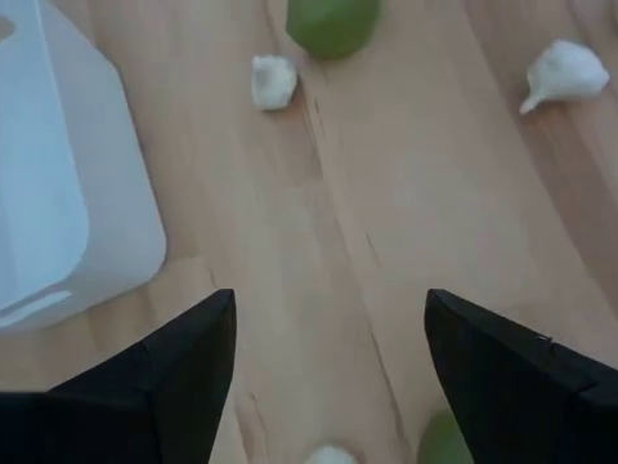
**up or down, end-effector frame, gripper line to the green fruit @ (448,441), how far
Measure in m. Round it.**
down: 0.10

**I need to line up with the green fruit @ (448,441). How far sideways (m)? Round it.**
right: 0.06

**The green fruit @ (448,441): still ahead of the fingertips after they advance 0.03 meters in the direction they face? (Y/N)**
Y

